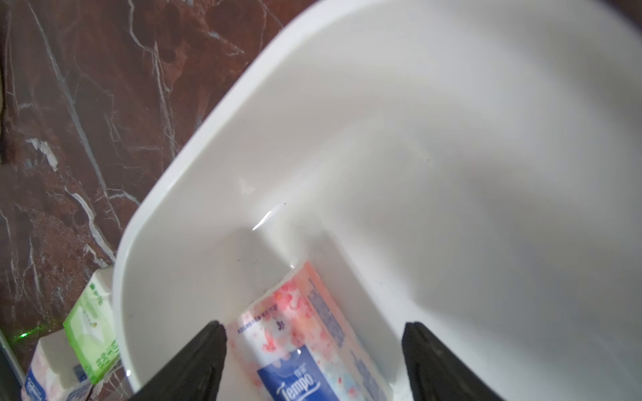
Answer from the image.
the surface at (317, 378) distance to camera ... 3.8 in
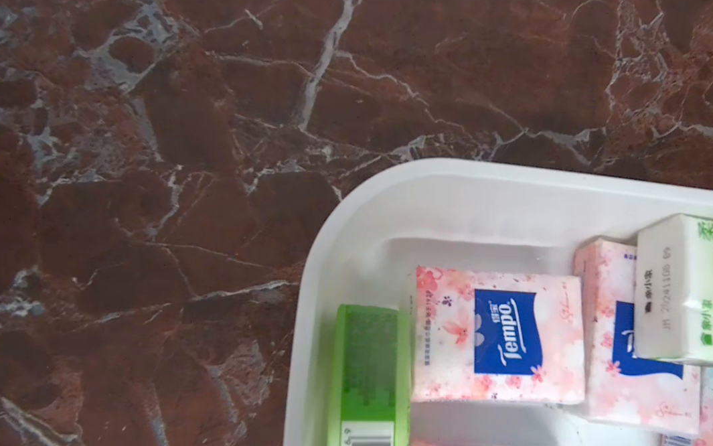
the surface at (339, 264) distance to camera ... 6.3 in
